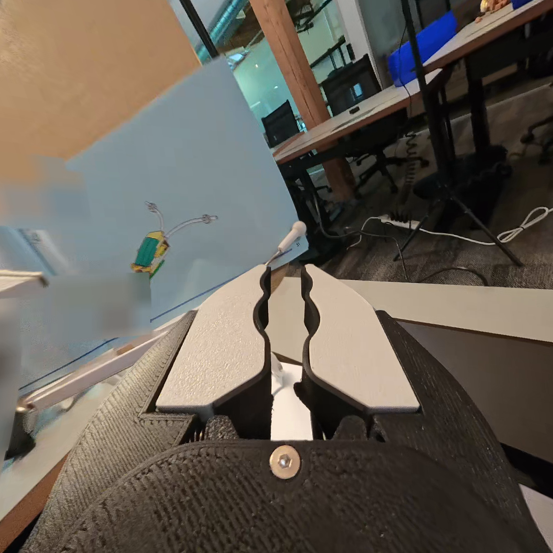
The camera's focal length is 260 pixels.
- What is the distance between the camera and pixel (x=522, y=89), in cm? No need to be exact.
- 237 centimetres
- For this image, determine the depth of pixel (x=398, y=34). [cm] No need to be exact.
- 268 centimetres
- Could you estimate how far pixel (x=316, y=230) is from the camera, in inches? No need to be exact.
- 88 inches
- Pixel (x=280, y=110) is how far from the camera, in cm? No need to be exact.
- 283 centimetres
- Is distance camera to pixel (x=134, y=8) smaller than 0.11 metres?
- no
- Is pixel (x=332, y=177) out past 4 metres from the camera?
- no
